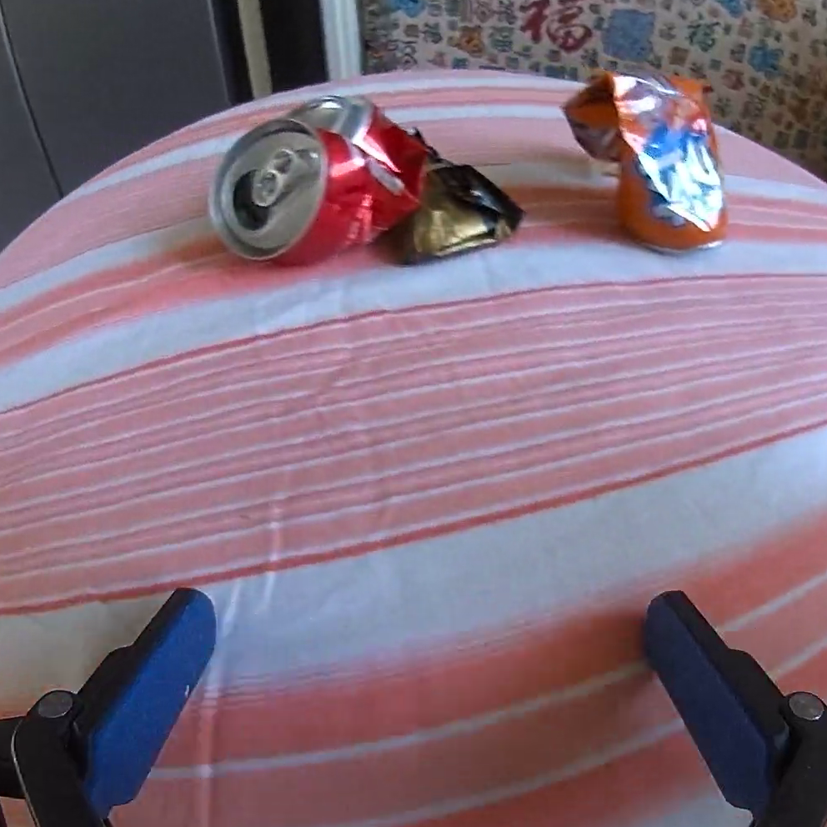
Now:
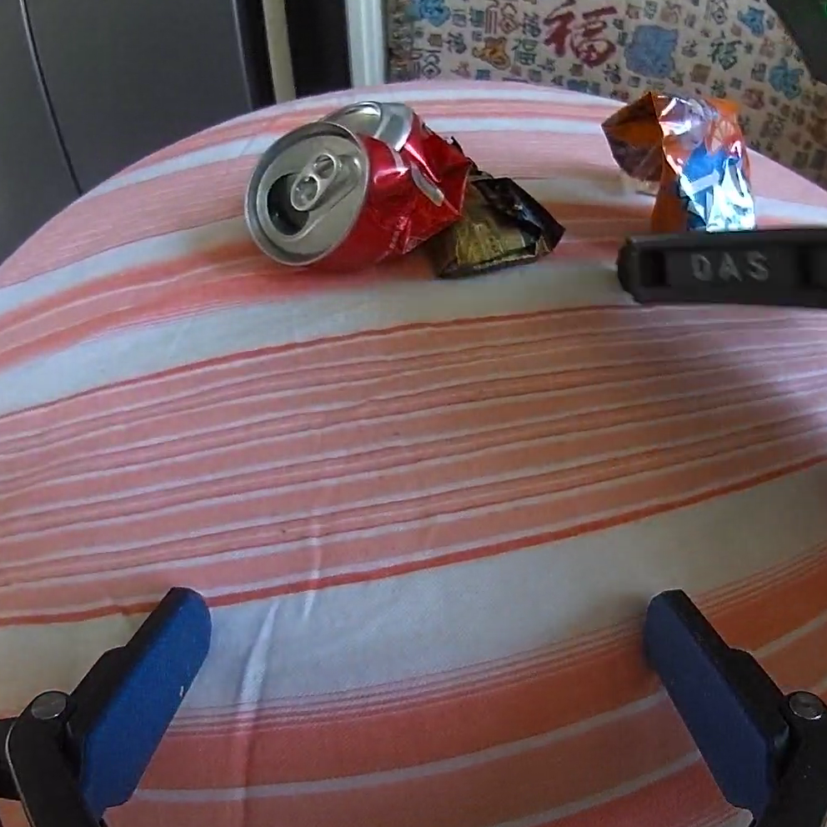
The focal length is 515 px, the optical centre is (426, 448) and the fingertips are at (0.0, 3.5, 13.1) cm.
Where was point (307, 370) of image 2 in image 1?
[270, 361]
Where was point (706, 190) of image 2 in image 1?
[668, 168]
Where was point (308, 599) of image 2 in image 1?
[269, 580]
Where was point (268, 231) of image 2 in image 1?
[234, 227]
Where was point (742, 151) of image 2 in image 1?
[708, 129]
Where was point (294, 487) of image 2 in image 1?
[256, 473]
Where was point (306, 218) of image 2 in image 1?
[268, 213]
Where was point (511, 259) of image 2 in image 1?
[472, 244]
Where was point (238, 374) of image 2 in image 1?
[205, 367]
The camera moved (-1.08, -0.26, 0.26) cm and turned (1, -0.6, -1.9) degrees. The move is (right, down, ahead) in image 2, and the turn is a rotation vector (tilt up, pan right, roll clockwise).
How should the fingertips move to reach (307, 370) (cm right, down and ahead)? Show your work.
In image 1: (270, 361)
Lens distortion: too large to triangulate
Depth by eye ≈ 16.4 cm
Right of the camera ≈ -3.9 cm
Down from the camera ≈ -2.6 cm
From the fingertips = (right, down, depth) − fingertips = (-3.9, -2.6, 16.4) − (0.0, 3.5, 13.1) = (-3.9, -6.1, 3.3) cm
Between the fingers? no
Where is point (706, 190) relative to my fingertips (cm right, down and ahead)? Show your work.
In image 1: (668, 168)
Lens distortion: too large to triangulate
Depth by eye ≈ 16.8 cm
Right of the camera ≈ 11.4 cm
Down from the camera ≈ -10.5 cm
From the fingertips = (right, down, depth) − fingertips = (11.4, -10.5, 16.8) − (0.0, 3.5, 13.1) = (11.4, -14.0, 3.7) cm
Between the fingers? no
